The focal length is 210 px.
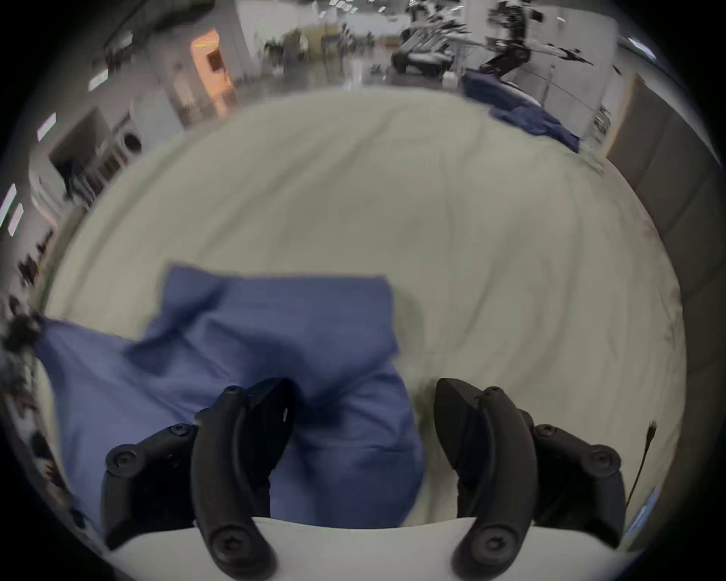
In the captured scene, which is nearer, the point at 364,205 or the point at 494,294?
the point at 494,294

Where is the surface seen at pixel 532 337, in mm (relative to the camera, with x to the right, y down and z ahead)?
(87, 24, 87)

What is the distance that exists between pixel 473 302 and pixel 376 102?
0.275 metres

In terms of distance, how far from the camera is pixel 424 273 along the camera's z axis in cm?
10.4

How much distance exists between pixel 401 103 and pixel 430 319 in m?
0.275

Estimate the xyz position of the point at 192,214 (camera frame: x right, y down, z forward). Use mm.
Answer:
(-142, -64, 135)

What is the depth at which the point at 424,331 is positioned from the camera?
92 mm

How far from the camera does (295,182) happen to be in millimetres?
138

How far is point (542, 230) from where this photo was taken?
0.114m

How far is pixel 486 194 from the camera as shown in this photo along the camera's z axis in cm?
12.8

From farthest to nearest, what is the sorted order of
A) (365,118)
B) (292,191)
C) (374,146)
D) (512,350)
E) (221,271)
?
(365,118), (374,146), (292,191), (221,271), (512,350)

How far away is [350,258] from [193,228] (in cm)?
12.9

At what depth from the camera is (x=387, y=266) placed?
0.106 metres

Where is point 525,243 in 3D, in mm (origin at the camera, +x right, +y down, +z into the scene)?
(104, -30, 110)

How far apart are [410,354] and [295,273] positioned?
0.069 m

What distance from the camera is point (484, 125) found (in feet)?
0.596

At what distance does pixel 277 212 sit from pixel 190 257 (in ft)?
0.230

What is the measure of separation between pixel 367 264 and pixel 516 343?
85 mm

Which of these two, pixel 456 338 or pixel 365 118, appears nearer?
pixel 456 338

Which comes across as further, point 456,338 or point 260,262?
point 260,262

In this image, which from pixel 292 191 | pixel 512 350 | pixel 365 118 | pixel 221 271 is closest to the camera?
pixel 512 350

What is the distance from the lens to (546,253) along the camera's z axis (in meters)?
0.106

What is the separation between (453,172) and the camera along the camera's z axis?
13.8cm
